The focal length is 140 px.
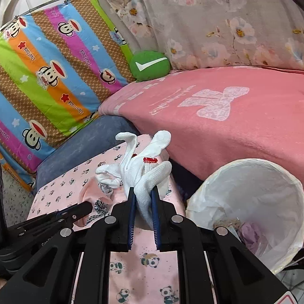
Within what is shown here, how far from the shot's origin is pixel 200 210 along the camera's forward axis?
230 mm

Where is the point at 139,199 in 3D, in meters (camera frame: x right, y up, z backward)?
(-0.010, -0.038, -0.112)

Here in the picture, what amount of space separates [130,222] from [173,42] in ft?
3.868

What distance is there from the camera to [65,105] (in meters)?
0.873

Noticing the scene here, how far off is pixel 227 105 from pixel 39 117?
1094mm

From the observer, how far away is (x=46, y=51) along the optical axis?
2.042 feet

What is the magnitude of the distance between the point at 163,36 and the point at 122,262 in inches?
50.70

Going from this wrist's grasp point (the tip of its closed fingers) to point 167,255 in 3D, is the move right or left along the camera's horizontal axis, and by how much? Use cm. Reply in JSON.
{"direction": "right", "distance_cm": 3.5}

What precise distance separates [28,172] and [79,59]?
935 millimetres

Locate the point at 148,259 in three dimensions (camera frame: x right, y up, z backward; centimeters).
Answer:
(-0.4, -18.9, -20.4)

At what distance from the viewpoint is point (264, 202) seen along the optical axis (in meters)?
0.274

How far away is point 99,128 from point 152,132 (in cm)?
40.2

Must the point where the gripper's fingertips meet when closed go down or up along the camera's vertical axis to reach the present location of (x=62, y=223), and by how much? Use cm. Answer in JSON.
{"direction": "down", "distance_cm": 2.3}

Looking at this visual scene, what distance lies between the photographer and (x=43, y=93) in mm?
729

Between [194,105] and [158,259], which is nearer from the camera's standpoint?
[158,259]

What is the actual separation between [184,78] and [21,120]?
1137 mm

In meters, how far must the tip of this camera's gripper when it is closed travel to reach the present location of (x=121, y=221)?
0.051

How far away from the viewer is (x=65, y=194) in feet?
1.474

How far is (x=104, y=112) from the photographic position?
1.028 m

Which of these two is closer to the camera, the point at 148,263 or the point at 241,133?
the point at 148,263

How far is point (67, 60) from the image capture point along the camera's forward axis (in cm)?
75.3

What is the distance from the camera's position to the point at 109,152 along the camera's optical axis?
546mm

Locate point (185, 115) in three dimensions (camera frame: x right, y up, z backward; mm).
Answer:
(107, 115, -446)

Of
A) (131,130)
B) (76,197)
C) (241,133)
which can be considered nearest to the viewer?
(241,133)

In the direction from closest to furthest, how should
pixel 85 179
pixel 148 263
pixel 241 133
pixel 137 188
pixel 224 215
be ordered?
pixel 137 188 → pixel 148 263 → pixel 241 133 → pixel 224 215 → pixel 85 179

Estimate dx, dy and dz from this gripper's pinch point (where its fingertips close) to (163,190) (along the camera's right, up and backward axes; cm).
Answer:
(1.8, 0.3, -1.3)

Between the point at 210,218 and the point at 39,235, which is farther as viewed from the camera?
the point at 210,218
